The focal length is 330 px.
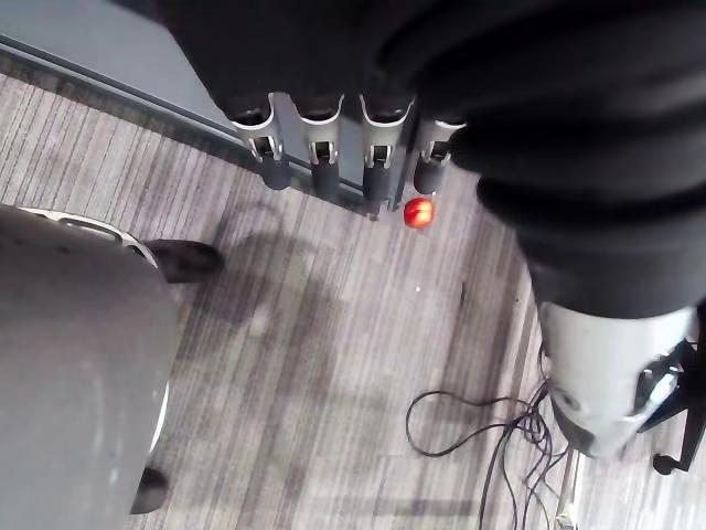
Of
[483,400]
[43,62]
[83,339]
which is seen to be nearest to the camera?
[83,339]

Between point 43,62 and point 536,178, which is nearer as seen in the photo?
point 536,178

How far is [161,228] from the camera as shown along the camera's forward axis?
538mm

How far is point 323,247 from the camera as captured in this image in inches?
25.03

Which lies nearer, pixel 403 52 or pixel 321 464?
pixel 403 52

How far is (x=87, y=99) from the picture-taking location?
50.0cm

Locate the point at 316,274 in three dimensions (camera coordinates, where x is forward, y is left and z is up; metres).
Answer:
(0.630, 0.090, 0.001)

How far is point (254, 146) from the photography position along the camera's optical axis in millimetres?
132

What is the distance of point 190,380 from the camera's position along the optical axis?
1.811ft

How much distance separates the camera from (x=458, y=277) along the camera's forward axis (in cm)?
74.3

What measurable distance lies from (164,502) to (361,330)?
0.42 m

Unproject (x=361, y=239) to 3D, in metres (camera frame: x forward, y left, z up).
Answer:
(0.662, 0.006, 0.071)

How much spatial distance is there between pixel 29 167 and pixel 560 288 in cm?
67.5

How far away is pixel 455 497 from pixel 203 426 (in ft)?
1.79

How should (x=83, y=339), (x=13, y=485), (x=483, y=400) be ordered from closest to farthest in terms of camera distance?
1. (x=13, y=485)
2. (x=83, y=339)
3. (x=483, y=400)

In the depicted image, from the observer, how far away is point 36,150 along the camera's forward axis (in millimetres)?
478

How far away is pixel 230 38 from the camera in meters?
0.07

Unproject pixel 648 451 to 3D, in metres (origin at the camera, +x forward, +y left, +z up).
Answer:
(0.946, -0.799, -0.495)

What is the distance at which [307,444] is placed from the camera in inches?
24.35

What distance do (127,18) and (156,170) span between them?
20.0cm

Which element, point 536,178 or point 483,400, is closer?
point 536,178

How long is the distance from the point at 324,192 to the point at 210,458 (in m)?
0.57

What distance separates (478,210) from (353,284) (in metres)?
0.34
